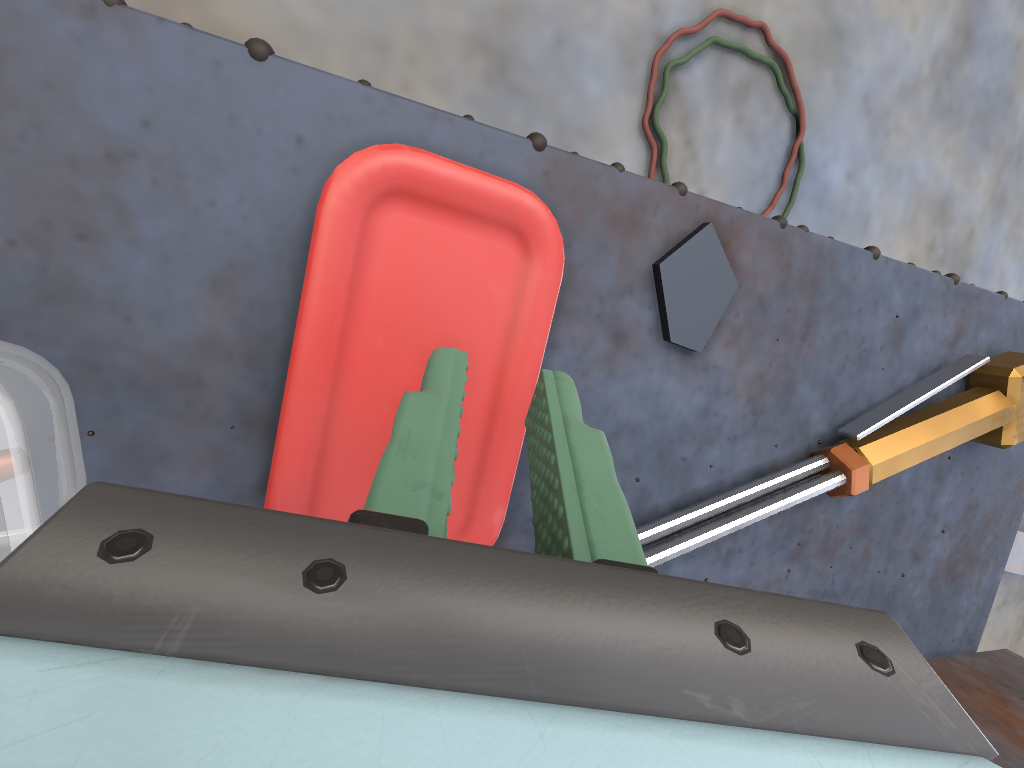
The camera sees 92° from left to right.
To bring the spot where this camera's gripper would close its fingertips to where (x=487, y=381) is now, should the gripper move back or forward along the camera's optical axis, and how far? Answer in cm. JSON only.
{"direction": "forward", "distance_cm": 5.5}

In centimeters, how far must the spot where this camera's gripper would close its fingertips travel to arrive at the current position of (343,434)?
7.3

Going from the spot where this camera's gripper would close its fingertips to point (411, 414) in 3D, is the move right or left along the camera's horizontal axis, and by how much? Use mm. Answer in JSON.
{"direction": "left", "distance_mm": 18}

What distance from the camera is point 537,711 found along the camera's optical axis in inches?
1.90

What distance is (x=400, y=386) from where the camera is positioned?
195 millimetres

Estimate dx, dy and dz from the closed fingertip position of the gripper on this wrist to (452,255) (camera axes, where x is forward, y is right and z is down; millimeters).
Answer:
(40, -19, -51)

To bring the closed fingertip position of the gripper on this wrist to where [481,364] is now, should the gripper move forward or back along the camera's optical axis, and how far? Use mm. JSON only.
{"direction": "forward", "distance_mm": 53}

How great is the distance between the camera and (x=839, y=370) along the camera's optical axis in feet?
1.052

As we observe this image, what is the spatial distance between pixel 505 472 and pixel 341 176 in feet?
0.429

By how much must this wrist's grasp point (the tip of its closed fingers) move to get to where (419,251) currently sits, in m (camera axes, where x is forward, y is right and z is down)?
(0.035, -0.031, -0.051)

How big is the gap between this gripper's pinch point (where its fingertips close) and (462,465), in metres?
0.070

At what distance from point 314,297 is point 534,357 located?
0.290 ft

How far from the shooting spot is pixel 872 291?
12.50 inches

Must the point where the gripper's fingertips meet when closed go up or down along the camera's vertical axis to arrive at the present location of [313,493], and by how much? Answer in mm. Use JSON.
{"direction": "down", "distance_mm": 41}

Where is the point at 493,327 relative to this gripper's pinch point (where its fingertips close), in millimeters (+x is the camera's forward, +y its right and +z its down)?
(51, -3, -24)

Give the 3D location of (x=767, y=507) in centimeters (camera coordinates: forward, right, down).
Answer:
(28.4, 14.6, 7.1)

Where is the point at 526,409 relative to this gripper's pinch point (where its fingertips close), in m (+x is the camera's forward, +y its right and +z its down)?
(0.060, 0.011, 0.010)

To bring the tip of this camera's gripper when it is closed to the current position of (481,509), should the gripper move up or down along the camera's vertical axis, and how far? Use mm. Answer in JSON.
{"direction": "down", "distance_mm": 53}

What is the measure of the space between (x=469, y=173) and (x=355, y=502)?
0.134 metres

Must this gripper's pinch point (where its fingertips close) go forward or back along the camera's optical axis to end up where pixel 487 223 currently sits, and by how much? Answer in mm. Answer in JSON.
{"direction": "forward", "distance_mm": 42}
